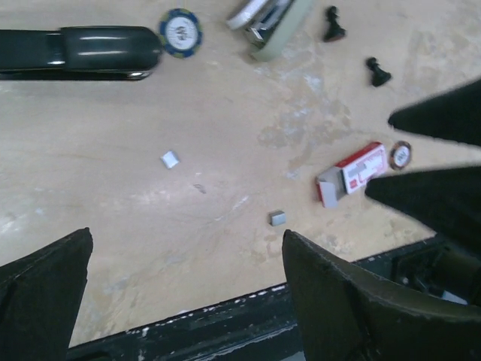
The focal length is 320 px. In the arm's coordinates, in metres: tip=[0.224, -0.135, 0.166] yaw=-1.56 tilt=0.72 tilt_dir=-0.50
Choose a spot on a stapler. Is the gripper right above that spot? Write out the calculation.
Stapler: at (78, 53)
Where the gripper would land: (123, 172)
Error right in the picture ≈ -0.036 m
Error up in the picture ≈ 0.089 m
Picture right, in the arm's axes = (cos(yaw), sin(yaw)) = (cos(-1.56), sin(-1.56)) = (0.011, -1.000)
Picture up, in the arm's axes = (-sin(yaw), cos(yaw)) = (1.000, 0.011)
Move = error right × picture right + error up × picture up = -0.036 × (0.011, -1.000) + 0.089 × (1.000, 0.011) = (0.089, 0.037) m
Target = tip + move = (0.224, -0.135) + (0.089, 0.037) = (0.313, -0.098) m
Distance to move = √(0.089² + 0.037²) = 0.096 m
Lined up (within 0.02 m)? 0.096 ≥ 0.02, so no
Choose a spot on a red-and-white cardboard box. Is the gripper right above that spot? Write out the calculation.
Red-and-white cardboard box: at (346, 177)
Where the gripper would land: (123, 172)
Error right in the picture ≈ 0.256 m
Error up in the picture ≈ -0.020 m
Picture right, in the arm's axes = (cos(yaw), sin(yaw)) = (cos(-1.56), sin(-1.56)) = (0.011, -1.000)
Picture up, in the arm's axes = (-sin(yaw), cos(yaw)) = (1.000, 0.011)
Move = error right × picture right + error up × picture up = 0.256 × (0.011, -1.000) + (-0.020) × (1.000, 0.011) = (-0.017, -0.256) m
Target = tip + move = (0.224, -0.135) + (-0.017, -0.256) = (0.207, -0.391) m
Distance to move = √((-0.017)² + (-0.256)²) = 0.257 m
Lined up (within 0.02 m)? 0.257 ≥ 0.02, so no
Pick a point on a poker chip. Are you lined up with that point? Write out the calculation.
Poker chip: at (179, 26)
Where the gripper would land: (123, 172)
Error right in the picture ≈ 0.051 m
Error up in the picture ≈ 0.125 m
Picture right, in the arm's axes = (cos(yaw), sin(yaw)) = (cos(-1.56), sin(-1.56)) = (0.011, -1.000)
Picture up, in the arm's axes = (-sin(yaw), cos(yaw)) = (1.000, 0.011)
Move = error right × picture right + error up × picture up = 0.051 × (0.011, -1.000) + 0.125 × (1.000, 0.011) = (0.126, -0.050) m
Target = tip + move = (0.224, -0.135) + (0.126, -0.050) = (0.350, -0.185) m
Distance to move = √(0.126² + (-0.050)²) = 0.136 m
Lined up (within 0.02 m)? 0.136 ≥ 0.02, so no
